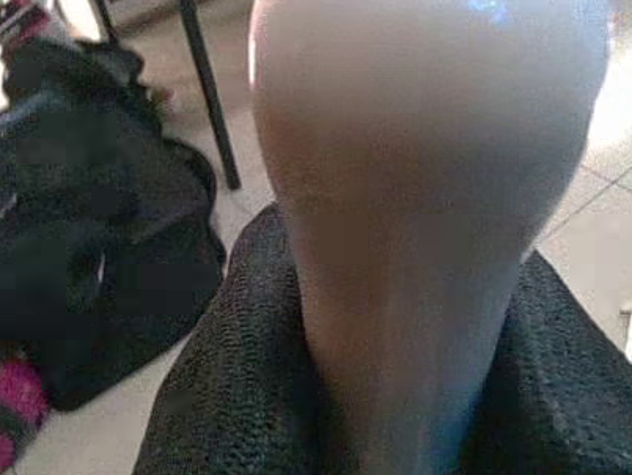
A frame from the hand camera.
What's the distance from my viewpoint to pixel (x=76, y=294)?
Estimated at 32.7 inches.
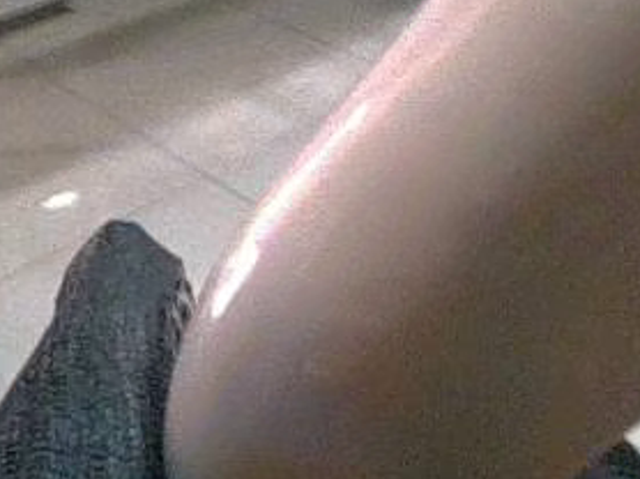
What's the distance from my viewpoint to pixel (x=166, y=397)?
Estimated at 2.6 inches.
